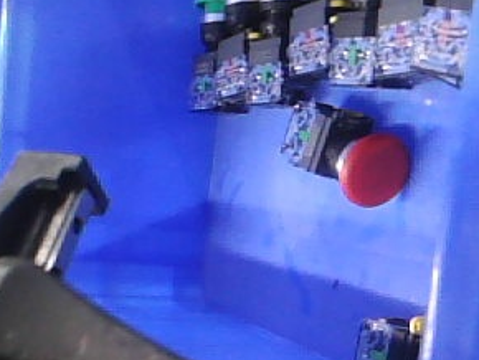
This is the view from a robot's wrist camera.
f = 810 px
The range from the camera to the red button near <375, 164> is 407 mm.
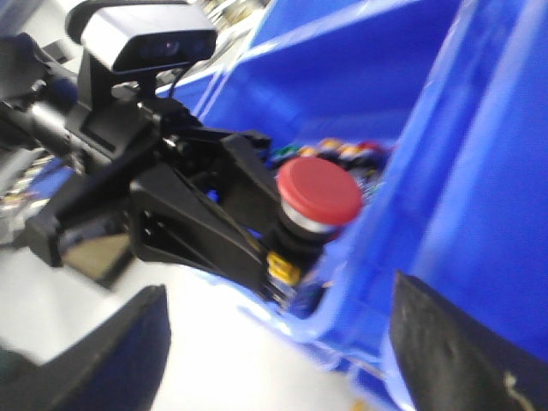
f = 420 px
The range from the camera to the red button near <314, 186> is 177 mm.
